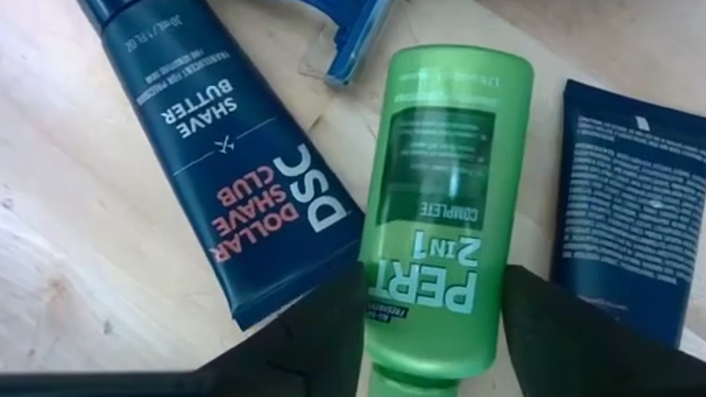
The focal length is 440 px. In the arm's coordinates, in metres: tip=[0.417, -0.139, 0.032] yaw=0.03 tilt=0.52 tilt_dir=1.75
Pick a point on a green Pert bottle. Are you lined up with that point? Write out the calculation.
Green Pert bottle: pixel (438, 214)
Going straight down, the gripper lands at: (434, 282)
Offset right in the picture ≈ 0.000 m
Offset up in the picture ≈ 0.015 m
Picture right, in the arm's axes = (cos(yaw), sin(yaw)) = (cos(0.03), sin(0.03)) = (1.000, 0.030)
Picture up, in the arm's axes = (-sin(yaw), cos(yaw)) = (-0.030, 1.000)
Move = offset right · picture right + offset up · picture up = 0.000 · (1.000, 0.030) + 0.015 · (-0.030, 1.000) = (0.000, 0.015) m
Goal = tip + move = (0.417, -0.139) + (0.000, 0.015) = (0.417, -0.124) m
Distance to move = √(0.000² + 0.015²) = 0.015 m
Lined up (within 0.02 m)? 0.015 < 0.02, so yes
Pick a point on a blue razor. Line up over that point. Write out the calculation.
Blue razor: pixel (349, 3)
Going straight down, the gripper lands at: (434, 282)
Offset right in the picture ≈ -0.022 m
Offset up in the picture ≈ 0.075 m
Picture right, in the arm's axes = (cos(yaw), sin(yaw)) = (cos(0.03), sin(0.03)) = (1.000, 0.030)
Picture up, in the arm's axes = (-sin(yaw), cos(yaw)) = (-0.030, 1.000)
Move = offset right · picture right + offset up · picture up = -0.022 · (1.000, 0.030) + 0.075 · (-0.030, 1.000) = (-0.024, 0.074) m
Goal = tip + move = (0.417, -0.139) + (-0.024, 0.074) = (0.393, -0.065) m
Distance to move = √((-0.024)² + 0.074²) = 0.078 m
Lined up before the move (within 0.02 m)? 0.078 ≥ 0.02, so no
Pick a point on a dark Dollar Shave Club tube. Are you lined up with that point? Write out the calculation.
Dark Dollar Shave Club tube: pixel (213, 133)
Going straight down, the gripper lands at: (434, 282)
Offset right in the picture ≈ -0.053 m
Offset up in the picture ≈ 0.036 m
Picture right, in the arm's axes = (cos(yaw), sin(yaw)) = (cos(0.03), sin(0.03)) = (1.000, 0.030)
Picture up, in the arm's axes = (-sin(yaw), cos(yaw)) = (-0.030, 1.000)
Move = offset right · picture right + offset up · picture up = -0.053 · (1.000, 0.030) + 0.036 · (-0.030, 1.000) = (-0.054, 0.034) m
Goal = tip + move = (0.417, -0.139) + (-0.054, 0.034) = (0.363, -0.105) m
Distance to move = √((-0.054)² + 0.034²) = 0.064 m
Lined up (within 0.02 m)? 0.064 ≥ 0.02, so no
